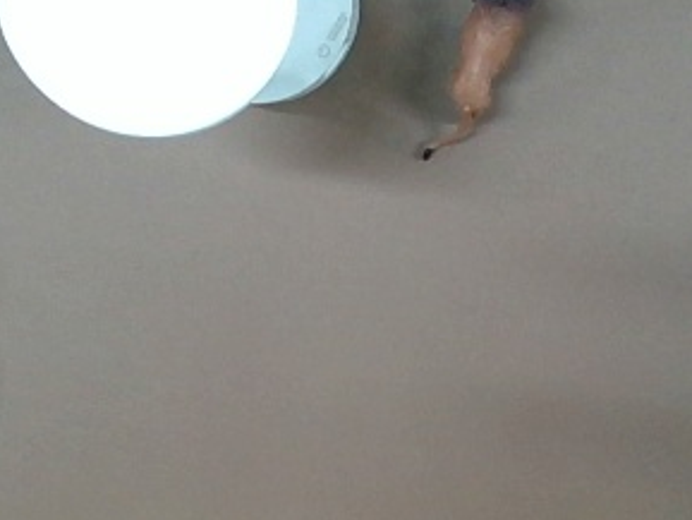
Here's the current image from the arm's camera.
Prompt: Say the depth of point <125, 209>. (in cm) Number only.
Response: 62.6

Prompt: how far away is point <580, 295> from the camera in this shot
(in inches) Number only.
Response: 23.8

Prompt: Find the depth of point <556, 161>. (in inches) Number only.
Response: 23.3

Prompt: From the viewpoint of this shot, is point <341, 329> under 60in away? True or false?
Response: true

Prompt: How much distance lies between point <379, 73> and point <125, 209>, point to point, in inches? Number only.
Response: 7.5

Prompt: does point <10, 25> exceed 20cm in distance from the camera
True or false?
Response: true

